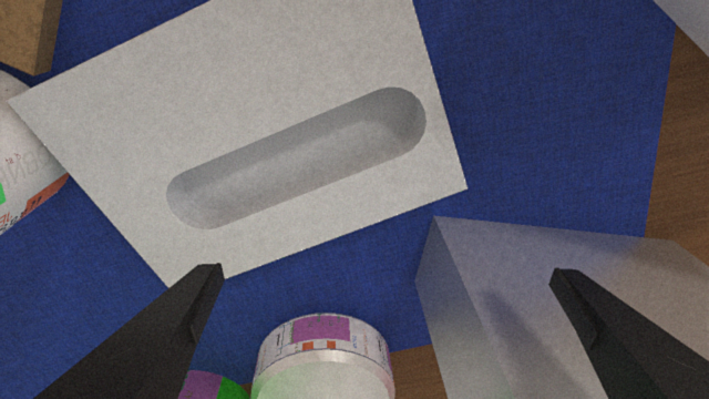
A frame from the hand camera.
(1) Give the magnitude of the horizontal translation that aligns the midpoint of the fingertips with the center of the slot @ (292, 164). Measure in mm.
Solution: Around 37 mm.
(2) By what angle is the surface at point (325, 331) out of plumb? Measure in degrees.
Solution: Around 0°.
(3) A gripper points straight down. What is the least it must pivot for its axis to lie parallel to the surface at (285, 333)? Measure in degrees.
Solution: Around 0°.
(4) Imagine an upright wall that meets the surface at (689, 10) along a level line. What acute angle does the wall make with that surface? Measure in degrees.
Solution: Around 0°.
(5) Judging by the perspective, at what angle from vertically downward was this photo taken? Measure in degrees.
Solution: Around 29°.
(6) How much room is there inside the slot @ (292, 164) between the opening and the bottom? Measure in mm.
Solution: Around 18 mm.
